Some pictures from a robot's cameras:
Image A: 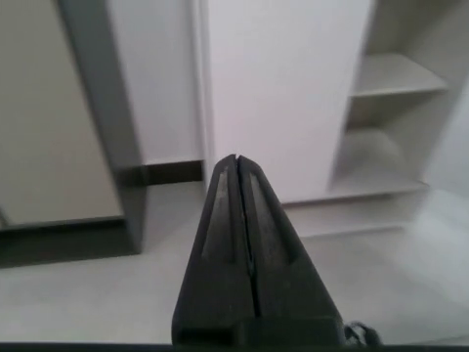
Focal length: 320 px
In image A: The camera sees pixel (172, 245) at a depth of 0.742m.
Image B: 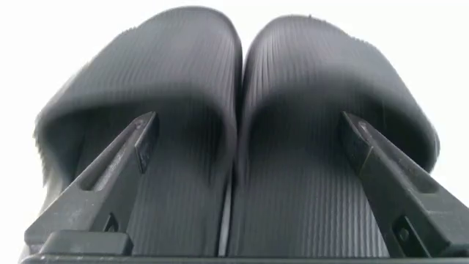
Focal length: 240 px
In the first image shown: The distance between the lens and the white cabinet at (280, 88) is 0.528m.
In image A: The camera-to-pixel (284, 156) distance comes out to 0.623m.
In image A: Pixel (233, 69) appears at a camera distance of 0.490m.
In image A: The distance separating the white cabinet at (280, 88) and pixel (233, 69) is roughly 0.086m.
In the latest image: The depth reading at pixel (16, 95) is 0.238m.
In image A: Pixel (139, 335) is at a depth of 0.601m.
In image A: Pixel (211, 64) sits 0.478m from the camera.
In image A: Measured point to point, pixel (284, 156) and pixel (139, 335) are 0.444m apart.
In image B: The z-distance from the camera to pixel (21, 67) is 0.251m.
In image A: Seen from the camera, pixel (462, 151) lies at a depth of 0.656m.
